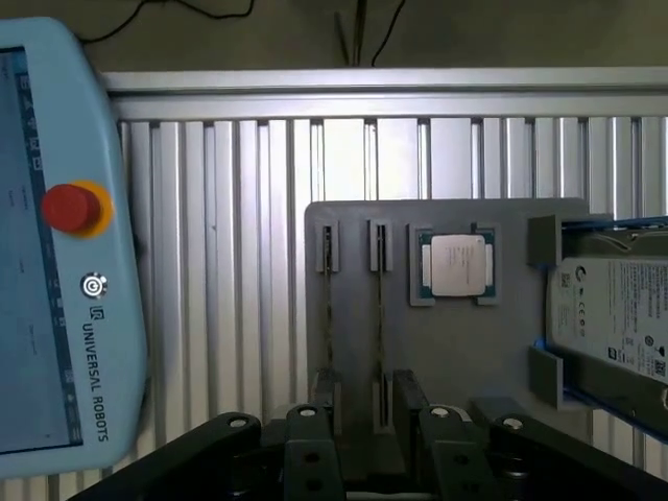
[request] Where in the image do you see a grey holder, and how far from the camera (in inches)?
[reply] x=471, y=351, 12 inches
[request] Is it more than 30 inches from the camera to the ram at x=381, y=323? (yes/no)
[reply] no
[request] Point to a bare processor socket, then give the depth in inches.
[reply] I can't spot any bare processor socket.
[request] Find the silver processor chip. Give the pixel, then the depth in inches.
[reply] x=458, y=263, 11 inches
